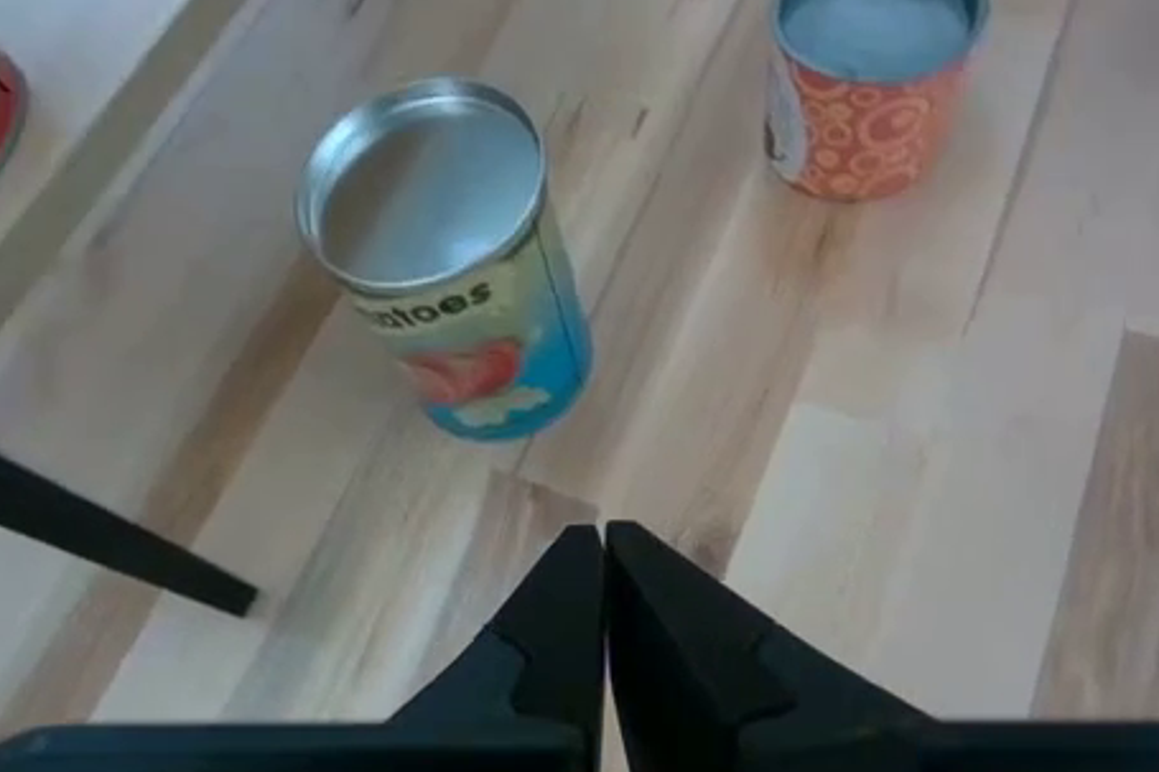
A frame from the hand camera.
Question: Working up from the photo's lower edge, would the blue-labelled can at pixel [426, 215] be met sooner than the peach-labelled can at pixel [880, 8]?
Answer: yes

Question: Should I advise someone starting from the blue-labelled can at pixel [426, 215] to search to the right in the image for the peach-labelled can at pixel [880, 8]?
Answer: yes

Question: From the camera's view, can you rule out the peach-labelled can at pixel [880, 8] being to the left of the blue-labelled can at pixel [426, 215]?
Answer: yes

